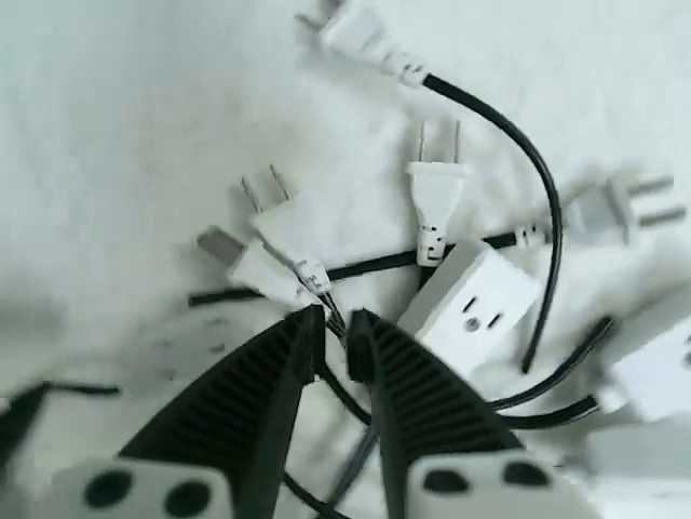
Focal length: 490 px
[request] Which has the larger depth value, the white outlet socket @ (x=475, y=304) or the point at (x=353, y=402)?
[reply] the point at (x=353, y=402)
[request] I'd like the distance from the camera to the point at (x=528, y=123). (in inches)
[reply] 7.0 in
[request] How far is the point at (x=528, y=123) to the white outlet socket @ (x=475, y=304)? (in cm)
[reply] 7.0 cm
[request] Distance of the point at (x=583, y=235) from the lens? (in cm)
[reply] 17.5 cm
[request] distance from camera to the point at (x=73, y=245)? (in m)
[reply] 0.208 m
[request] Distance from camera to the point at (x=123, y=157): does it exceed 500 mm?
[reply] no
